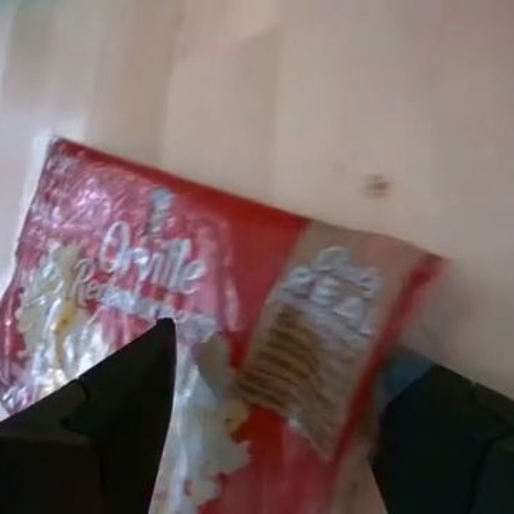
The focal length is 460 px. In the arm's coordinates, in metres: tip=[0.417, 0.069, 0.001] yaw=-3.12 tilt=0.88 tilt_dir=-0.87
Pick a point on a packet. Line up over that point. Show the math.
Packet: at (286, 291)
Going straight down, the gripper lands at: (258, 342)
Gap right in the picture ≈ 0.012 m
Gap up in the picture ≈ 0.010 m
Picture right, in the arm's axes = (cos(yaw), sin(yaw)) = (cos(-3.12), sin(-3.12)) = (-1.000, -0.022)
Picture up, in the arm's axes = (-sin(yaw), cos(yaw)) = (0.022, -1.000)
Move = gap right × picture right + gap up × picture up = 0.012 × (-1.000, -0.022) + 0.010 × (0.022, -1.000) = (-0.012, -0.010) m
Target = tip + move = (0.417, 0.069) + (-0.012, -0.010) = (0.405, 0.059) m
Length of the move = √((-0.012)² + (-0.010)²) = 0.016 m
Already lined up (within 0.02 m)? 0.016 < 0.02, so yes
